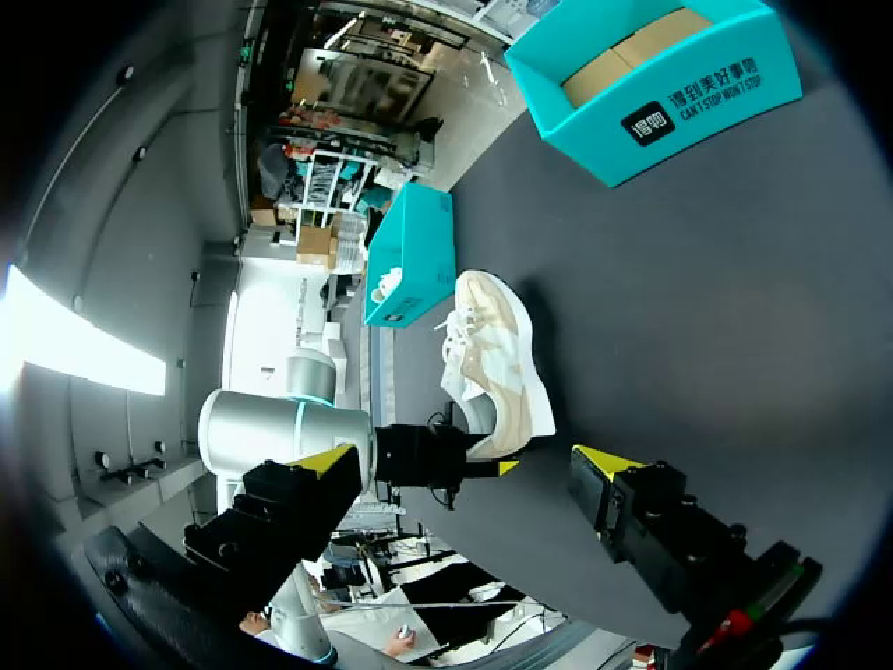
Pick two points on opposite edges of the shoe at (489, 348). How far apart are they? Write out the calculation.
True span ≈ 26.3 cm
Edge pixels: (472, 271), (513, 452)
Apparent span = √((513 − 472)² + (452 − 271)²) = 186 px
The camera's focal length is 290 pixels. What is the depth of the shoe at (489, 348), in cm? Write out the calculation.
Depth = focal length × true span / apparent span = 290 × 26.3 / 186 = 41.0 cm
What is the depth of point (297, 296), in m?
4.398
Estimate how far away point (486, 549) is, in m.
0.522
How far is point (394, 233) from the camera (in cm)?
90.7
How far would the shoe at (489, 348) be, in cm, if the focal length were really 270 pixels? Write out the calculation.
Depth = focal length × true span / apparent span = 270 × 26.3 / 186 = 38.2 cm
